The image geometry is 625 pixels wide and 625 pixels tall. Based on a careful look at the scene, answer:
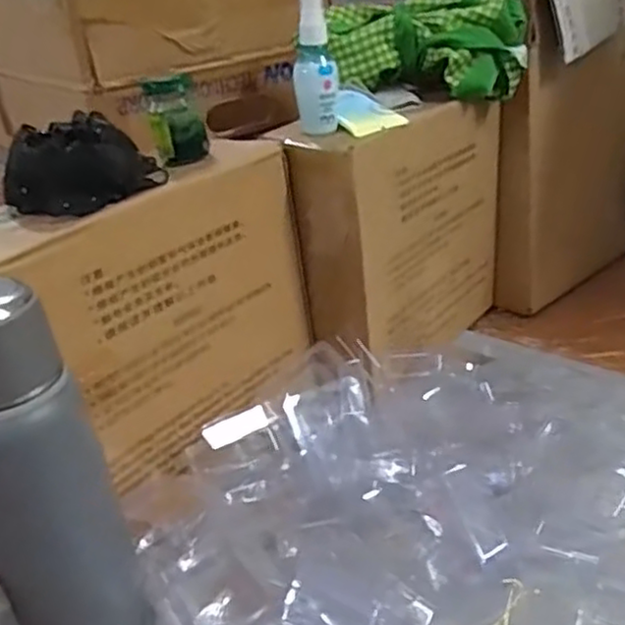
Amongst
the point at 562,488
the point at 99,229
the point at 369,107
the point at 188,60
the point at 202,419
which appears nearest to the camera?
the point at 99,229

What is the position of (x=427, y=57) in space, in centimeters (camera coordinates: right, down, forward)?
(11.7, -25.8, 72.6)

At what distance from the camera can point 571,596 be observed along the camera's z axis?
47.7 centimetres

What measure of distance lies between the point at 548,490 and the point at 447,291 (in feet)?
0.961

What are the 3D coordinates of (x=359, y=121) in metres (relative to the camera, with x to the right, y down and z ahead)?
(0.043, -0.175, 0.659)

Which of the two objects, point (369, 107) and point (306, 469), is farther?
point (369, 107)

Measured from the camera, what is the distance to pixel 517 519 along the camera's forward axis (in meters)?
0.533

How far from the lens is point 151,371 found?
1.861 ft

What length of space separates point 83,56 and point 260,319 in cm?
33.4

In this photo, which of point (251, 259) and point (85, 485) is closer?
point (85, 485)

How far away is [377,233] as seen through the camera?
65.6 centimetres

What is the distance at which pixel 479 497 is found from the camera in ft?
1.820

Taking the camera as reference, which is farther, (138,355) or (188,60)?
(188,60)

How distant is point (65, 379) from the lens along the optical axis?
412 mm

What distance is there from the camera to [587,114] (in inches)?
34.09

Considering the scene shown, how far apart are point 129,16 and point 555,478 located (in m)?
0.608

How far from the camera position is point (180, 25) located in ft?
2.537

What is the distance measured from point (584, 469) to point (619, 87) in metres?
0.561

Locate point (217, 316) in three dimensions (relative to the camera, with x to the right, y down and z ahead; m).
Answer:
(-0.081, 0.004, 0.616)

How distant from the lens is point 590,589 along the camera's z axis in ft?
1.580

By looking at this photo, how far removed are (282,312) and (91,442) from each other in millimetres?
276

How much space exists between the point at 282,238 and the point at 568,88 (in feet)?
1.351

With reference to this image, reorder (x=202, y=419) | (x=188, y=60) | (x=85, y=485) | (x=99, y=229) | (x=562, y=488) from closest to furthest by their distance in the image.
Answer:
1. (x=85, y=485)
2. (x=99, y=229)
3. (x=562, y=488)
4. (x=202, y=419)
5. (x=188, y=60)
